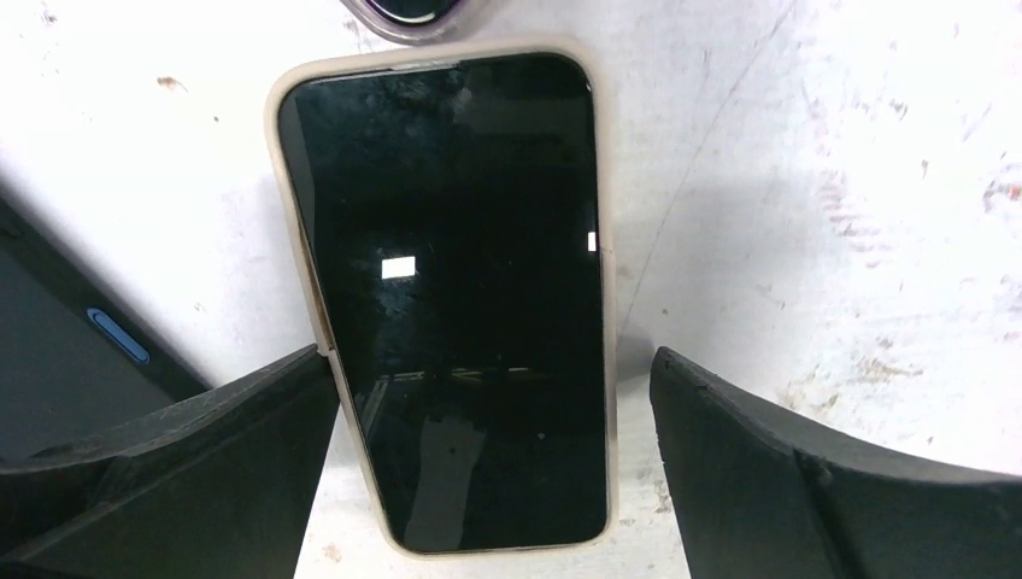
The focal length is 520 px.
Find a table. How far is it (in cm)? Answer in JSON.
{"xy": [844, 181], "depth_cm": 12.8}
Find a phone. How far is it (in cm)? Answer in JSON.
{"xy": [458, 302], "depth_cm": 13.5}
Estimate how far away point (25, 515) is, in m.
0.05
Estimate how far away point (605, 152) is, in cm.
12.4
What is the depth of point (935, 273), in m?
0.14
